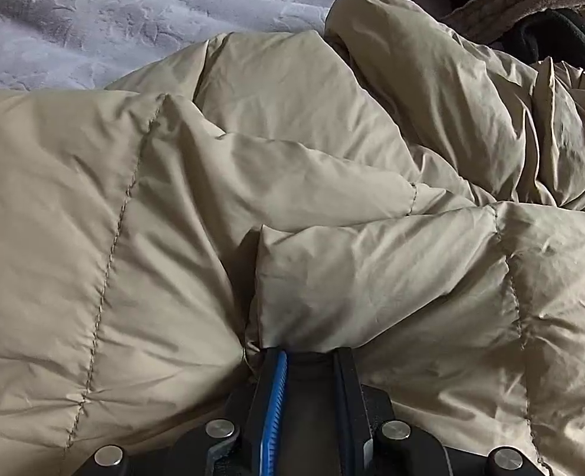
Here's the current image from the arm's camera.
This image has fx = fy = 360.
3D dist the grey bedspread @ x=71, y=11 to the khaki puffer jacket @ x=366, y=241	28.3 cm
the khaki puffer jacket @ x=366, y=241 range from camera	11.2 cm
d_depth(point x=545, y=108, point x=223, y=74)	2.5 cm
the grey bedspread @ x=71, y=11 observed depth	20.5 cm
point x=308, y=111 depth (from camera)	13.2 cm
